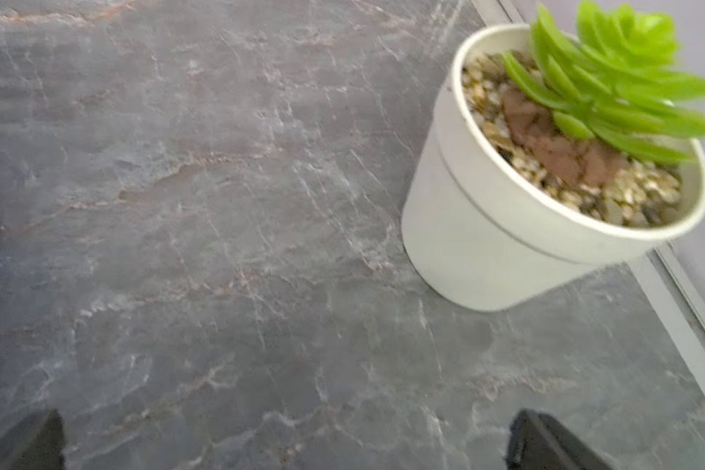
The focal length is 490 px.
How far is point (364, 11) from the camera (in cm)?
33.6
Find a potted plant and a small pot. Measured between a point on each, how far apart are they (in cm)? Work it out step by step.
Potted plant: pixel (563, 176), depth ≈ 16.5 cm
Small pot: pixel (494, 242), depth ≈ 17.2 cm
Offset across the image ≈ 3.0 cm
Depth offset = 17.2 - 16.5 = 0.7 cm
Distance = √(offset across the image² + depth offset²) = √(3.0² + 0.7²) = 3.1 cm
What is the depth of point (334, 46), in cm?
30.9
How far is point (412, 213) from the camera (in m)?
0.217
